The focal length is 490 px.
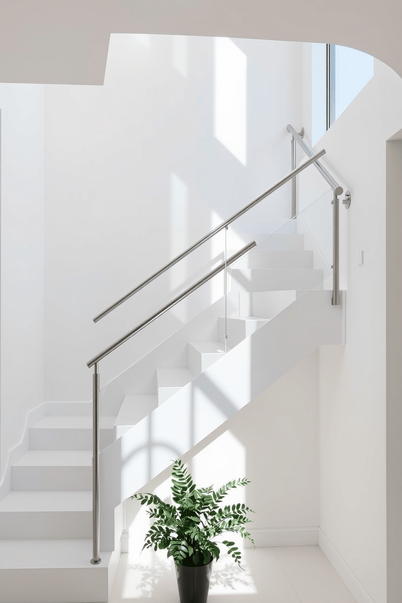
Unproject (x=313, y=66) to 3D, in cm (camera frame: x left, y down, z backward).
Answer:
(-101, -211, -439)

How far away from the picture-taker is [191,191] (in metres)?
4.50

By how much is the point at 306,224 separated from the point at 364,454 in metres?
1.45

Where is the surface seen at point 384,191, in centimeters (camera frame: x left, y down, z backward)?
(-96, -58, -255)

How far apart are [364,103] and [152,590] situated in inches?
126

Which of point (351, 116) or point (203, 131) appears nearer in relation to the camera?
point (351, 116)

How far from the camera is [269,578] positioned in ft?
10.5

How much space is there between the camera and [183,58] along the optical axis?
14.8 feet

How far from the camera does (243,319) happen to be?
303 cm

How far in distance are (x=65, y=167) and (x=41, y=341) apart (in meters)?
1.56

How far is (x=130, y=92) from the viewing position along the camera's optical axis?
4.45 meters

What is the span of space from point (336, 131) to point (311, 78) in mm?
1367

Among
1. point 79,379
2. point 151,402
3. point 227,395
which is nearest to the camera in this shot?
point 227,395

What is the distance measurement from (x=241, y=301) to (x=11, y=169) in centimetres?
199

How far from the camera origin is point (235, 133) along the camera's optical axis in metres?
4.58

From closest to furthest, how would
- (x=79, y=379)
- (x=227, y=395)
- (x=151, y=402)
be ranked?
(x=227, y=395)
(x=151, y=402)
(x=79, y=379)

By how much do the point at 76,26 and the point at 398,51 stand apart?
124 centimetres

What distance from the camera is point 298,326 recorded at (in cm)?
306

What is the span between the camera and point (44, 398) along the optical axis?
4309 mm

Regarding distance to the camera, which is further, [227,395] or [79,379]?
[79,379]

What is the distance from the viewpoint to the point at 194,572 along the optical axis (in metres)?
2.79

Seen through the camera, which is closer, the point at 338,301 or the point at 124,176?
the point at 338,301

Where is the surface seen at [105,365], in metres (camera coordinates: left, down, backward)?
(0.84, 0.56, -4.32)
